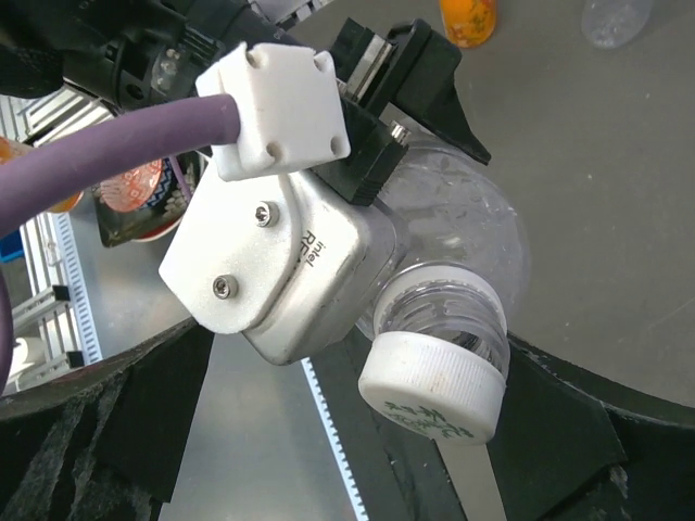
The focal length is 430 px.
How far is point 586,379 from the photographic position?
91mm

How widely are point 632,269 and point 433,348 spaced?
476 mm

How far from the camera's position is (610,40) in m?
0.48

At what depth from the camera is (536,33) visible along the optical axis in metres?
0.52

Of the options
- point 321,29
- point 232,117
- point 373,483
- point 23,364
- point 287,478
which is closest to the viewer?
point 232,117

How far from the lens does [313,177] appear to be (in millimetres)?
85

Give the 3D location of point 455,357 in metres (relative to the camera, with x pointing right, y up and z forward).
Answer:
(0.021, -0.019, 0.084)

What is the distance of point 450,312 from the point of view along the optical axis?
0.09 metres

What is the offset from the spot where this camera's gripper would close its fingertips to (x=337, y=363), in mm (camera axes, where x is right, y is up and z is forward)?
(-10, -109, 407)

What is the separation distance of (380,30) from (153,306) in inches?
21.10

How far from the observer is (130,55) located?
0.14 metres

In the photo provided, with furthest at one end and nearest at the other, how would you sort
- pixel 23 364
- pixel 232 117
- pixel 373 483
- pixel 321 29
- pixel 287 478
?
pixel 23 364 > pixel 321 29 > pixel 287 478 > pixel 373 483 > pixel 232 117

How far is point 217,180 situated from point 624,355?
0.50 metres

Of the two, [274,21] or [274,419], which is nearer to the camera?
[274,419]

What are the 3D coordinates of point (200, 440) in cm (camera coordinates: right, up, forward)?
(-21.4, -25.6, 61.6)

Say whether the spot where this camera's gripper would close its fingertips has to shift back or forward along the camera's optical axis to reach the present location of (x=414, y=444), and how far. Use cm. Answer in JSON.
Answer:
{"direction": "forward", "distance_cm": 36.5}

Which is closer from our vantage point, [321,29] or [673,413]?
[673,413]

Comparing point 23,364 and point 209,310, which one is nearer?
point 209,310

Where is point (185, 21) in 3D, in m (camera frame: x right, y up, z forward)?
(-0.052, 0.078, 0.135)

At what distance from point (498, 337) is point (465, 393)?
0.02 metres

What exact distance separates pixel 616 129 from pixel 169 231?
0.63m

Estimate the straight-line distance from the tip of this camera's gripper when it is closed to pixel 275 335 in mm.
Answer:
58

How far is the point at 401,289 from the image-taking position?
0.10m

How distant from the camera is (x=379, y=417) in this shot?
0.53m

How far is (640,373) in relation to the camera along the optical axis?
0.45 metres

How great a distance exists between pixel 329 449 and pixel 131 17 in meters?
0.53

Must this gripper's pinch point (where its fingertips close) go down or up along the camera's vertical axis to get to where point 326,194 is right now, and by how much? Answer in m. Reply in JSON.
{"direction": "up", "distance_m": 0.034}
